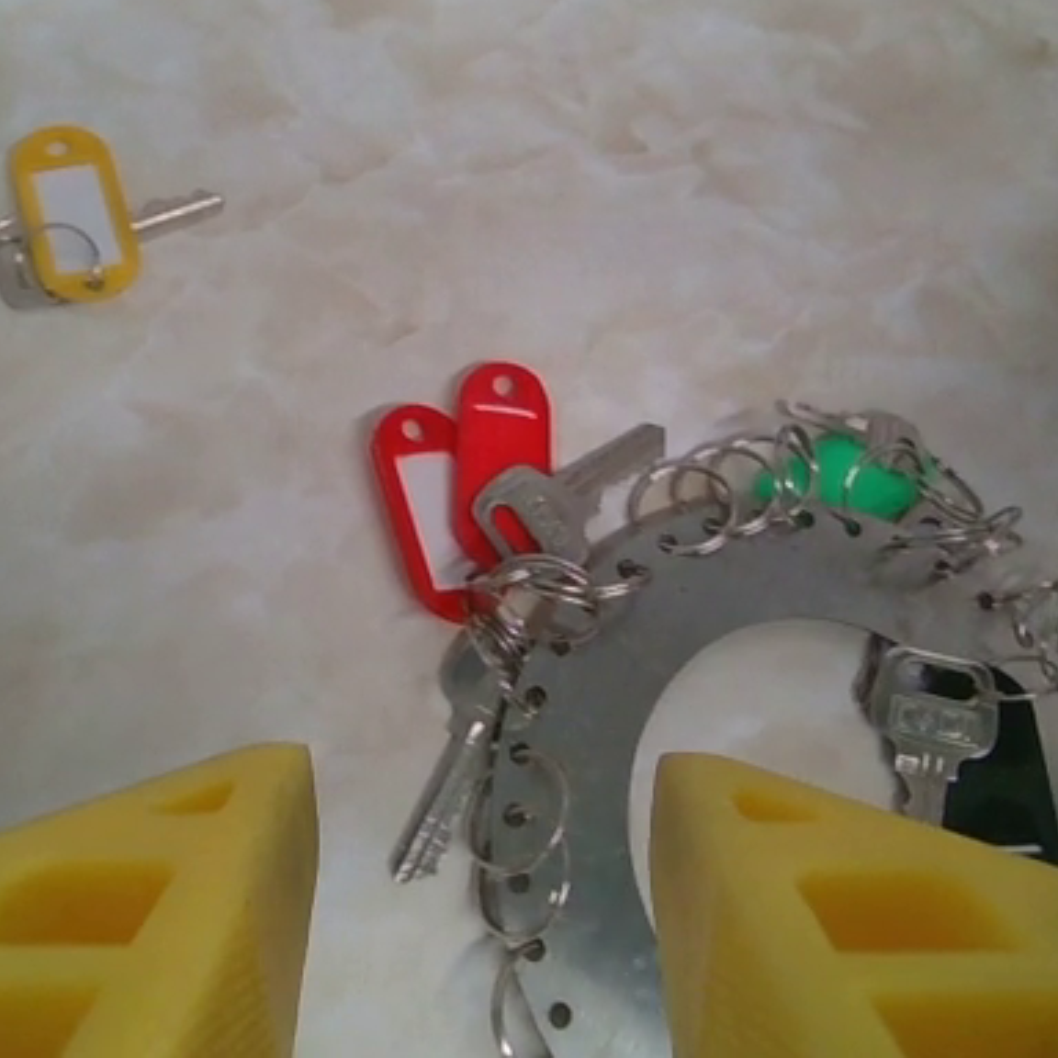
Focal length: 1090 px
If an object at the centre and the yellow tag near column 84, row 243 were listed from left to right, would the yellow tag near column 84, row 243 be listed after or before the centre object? before
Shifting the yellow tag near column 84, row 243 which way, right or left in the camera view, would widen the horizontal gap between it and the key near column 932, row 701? left
